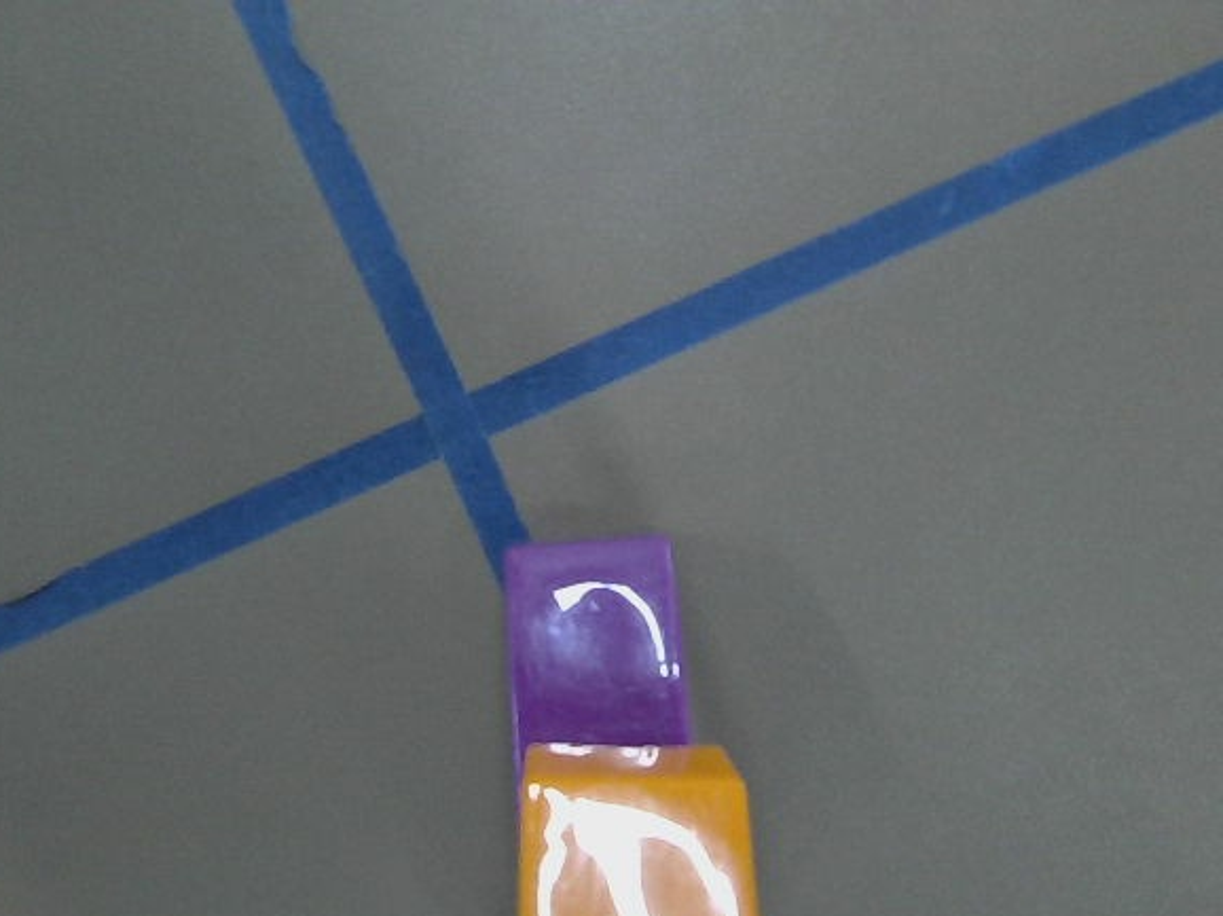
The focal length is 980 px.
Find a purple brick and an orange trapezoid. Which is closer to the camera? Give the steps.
Purple brick: pixel (595, 635), depth: about 17.7 cm
Orange trapezoid: pixel (633, 887), depth: about 13.6 cm
Comparison: 13.6 < 17.7
Answer: orange trapezoid
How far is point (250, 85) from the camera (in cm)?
20.3
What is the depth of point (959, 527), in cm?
19.9
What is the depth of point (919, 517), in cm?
20.0
